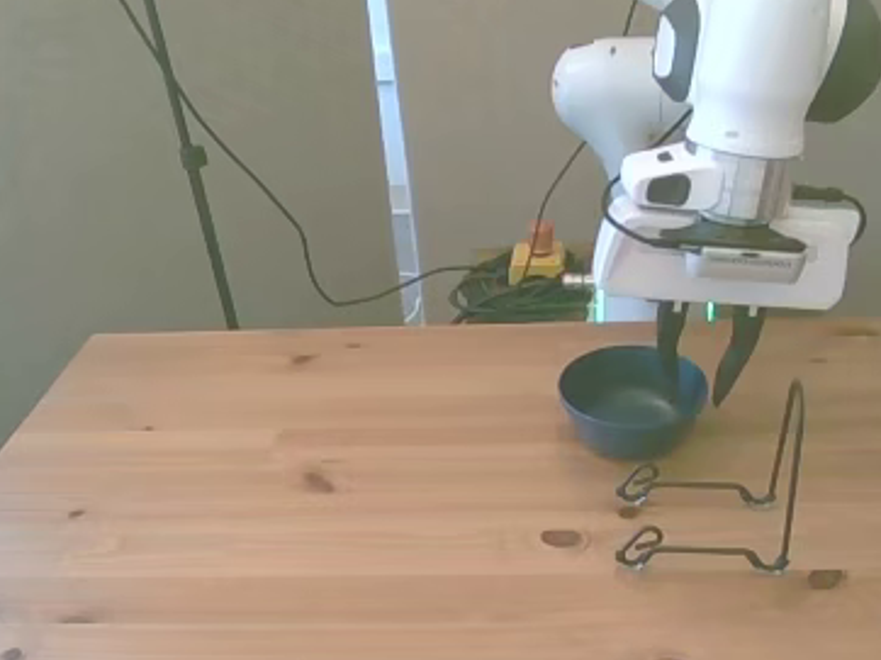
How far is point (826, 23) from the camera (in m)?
0.648
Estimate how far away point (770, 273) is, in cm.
74.7
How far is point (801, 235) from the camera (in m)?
0.732
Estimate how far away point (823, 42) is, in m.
0.654
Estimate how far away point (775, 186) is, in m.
0.690
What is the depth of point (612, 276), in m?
0.744
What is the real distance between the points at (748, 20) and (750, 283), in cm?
19.9
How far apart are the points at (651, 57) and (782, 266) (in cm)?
20.0
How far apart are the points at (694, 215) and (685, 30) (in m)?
0.133
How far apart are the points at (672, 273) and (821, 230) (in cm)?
11.6
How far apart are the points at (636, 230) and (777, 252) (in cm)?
11.3
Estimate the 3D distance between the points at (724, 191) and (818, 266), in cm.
11.2
